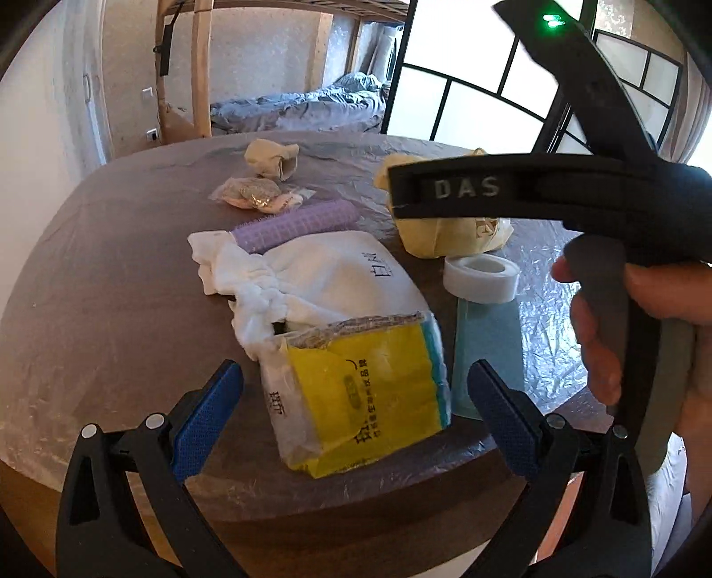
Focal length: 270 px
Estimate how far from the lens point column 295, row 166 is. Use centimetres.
23.0
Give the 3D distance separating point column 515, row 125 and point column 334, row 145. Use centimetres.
99.8
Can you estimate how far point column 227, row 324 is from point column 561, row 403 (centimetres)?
20.7
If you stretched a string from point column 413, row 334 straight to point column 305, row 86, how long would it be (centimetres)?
313.0
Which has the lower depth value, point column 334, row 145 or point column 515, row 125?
point column 334, row 145
